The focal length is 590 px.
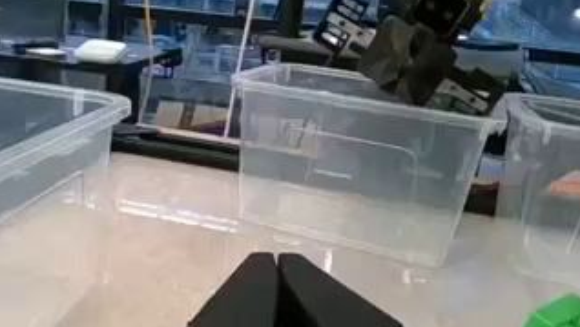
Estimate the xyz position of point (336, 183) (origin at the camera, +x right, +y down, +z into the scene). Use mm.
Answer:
(41, 19, 568)

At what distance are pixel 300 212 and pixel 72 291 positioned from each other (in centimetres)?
24.7

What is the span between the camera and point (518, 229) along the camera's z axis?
0.60 metres

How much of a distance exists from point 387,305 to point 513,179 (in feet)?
0.71

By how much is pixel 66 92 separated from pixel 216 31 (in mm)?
2986

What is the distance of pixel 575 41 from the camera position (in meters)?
3.25

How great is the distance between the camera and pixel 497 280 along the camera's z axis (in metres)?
0.58

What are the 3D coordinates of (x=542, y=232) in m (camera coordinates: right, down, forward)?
(0.232, 0.065, 0.585)

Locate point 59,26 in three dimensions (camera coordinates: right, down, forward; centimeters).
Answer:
(-110.7, -65.8, 271.9)

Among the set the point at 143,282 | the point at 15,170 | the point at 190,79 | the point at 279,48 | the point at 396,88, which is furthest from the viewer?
the point at 190,79

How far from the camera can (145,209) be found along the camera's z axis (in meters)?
0.61

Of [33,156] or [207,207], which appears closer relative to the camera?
[33,156]

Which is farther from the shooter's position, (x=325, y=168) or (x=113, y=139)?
(x=113, y=139)

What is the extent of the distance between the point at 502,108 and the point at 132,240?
0.37 m

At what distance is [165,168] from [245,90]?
0.23 meters

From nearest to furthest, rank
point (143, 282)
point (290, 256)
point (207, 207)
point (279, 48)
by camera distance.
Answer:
point (290, 256) < point (143, 282) < point (207, 207) < point (279, 48)

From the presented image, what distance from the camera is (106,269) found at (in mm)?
479

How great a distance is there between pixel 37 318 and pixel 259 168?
0.27m

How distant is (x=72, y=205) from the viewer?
38.2 cm

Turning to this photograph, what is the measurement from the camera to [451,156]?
52.5 centimetres

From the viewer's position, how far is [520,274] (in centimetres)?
59.3

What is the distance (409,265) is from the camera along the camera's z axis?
0.57 meters

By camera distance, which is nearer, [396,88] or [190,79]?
[396,88]
